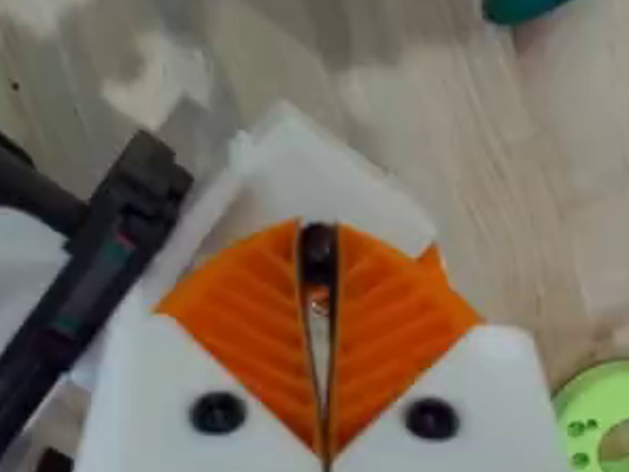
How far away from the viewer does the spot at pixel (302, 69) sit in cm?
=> Around 37 cm
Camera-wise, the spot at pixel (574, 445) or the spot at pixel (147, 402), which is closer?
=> The spot at pixel (147, 402)
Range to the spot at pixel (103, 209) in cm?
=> Around 19 cm
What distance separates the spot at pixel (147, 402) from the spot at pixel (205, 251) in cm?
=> Around 6 cm
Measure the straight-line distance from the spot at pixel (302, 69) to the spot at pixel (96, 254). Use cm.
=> Around 21 cm
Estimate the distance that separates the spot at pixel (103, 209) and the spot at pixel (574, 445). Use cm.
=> Around 32 cm
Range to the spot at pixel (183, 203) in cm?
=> Around 20 cm
